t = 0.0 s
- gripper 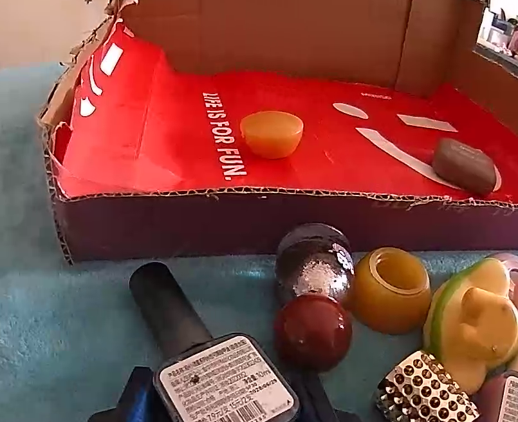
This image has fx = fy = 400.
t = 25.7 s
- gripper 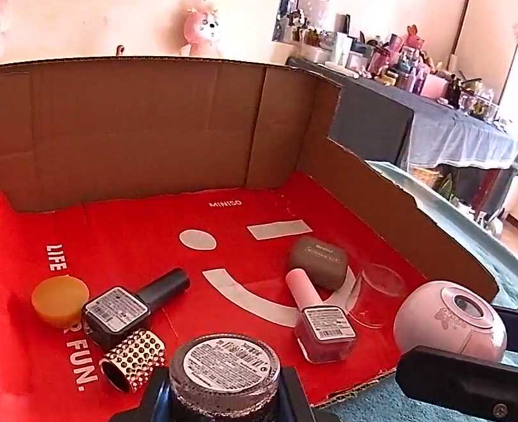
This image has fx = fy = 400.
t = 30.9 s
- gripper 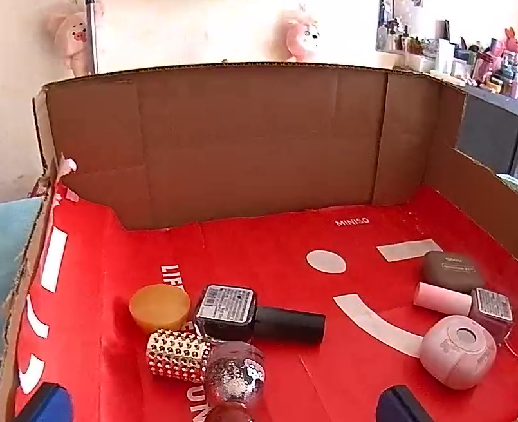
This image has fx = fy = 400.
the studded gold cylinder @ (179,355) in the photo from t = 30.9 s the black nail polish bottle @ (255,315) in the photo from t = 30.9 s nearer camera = The studded gold cylinder
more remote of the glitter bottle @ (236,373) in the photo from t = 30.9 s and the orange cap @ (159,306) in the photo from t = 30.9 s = The orange cap
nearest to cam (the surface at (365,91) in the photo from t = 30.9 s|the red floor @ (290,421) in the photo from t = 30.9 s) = The red floor @ (290,421) in the photo from t = 30.9 s
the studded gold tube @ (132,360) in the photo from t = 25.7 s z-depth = 7.2 in
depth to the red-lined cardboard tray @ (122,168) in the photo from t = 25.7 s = 13.5 in
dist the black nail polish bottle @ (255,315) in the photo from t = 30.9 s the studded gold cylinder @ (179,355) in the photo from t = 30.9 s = 2.1 in
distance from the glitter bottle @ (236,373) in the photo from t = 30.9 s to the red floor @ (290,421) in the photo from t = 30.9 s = 1.6 in
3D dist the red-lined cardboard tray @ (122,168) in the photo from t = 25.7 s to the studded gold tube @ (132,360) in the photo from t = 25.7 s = 8.1 in
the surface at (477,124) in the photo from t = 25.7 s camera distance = 59.5 in
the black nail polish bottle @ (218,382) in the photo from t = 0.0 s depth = 3.9 in
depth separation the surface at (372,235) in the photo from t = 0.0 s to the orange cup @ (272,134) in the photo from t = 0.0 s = 2.3 in
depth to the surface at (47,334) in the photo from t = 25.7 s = 8.2 in
